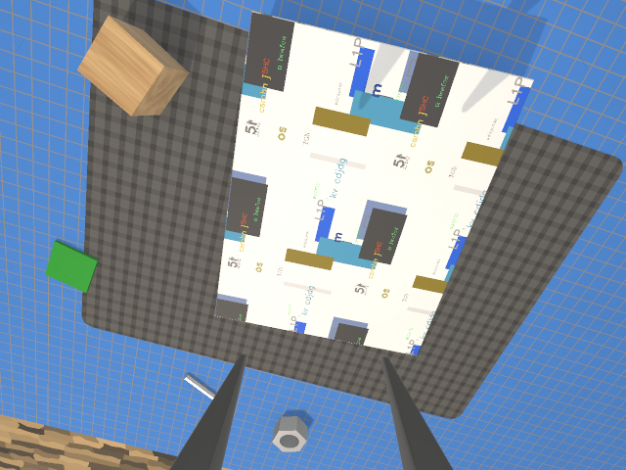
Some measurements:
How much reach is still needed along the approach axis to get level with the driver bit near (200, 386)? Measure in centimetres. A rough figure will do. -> 17 cm
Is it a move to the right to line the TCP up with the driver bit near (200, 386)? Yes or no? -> no
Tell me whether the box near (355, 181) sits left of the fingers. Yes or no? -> no
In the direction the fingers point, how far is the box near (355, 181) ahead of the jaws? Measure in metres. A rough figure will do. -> 0.13 m
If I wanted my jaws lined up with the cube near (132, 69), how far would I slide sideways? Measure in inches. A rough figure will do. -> 5 in to the left
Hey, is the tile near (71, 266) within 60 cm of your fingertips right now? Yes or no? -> yes
